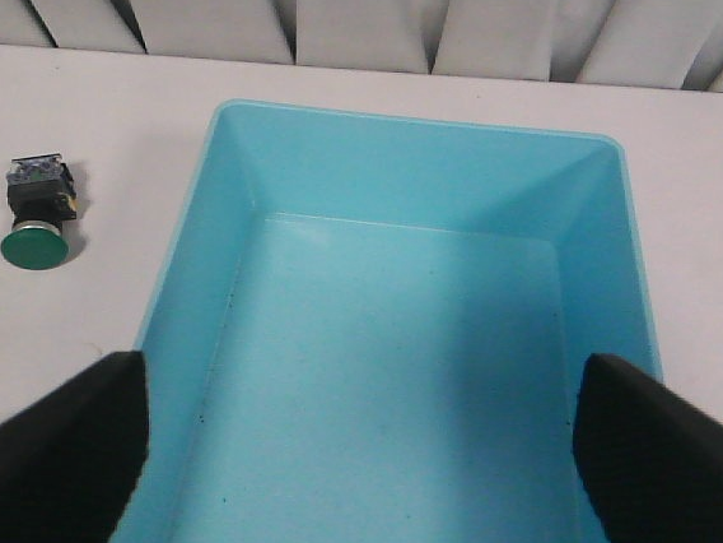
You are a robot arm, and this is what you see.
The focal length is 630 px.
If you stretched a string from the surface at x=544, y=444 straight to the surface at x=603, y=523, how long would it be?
27.4 centimetres
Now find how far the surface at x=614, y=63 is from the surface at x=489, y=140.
21.7 centimetres
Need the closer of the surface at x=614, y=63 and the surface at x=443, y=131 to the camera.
the surface at x=443, y=131
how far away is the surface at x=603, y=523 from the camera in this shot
10.8 centimetres
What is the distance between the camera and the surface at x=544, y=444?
36.8 centimetres
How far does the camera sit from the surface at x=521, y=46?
49.9 centimetres
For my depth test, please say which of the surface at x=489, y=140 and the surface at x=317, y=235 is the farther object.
the surface at x=317, y=235
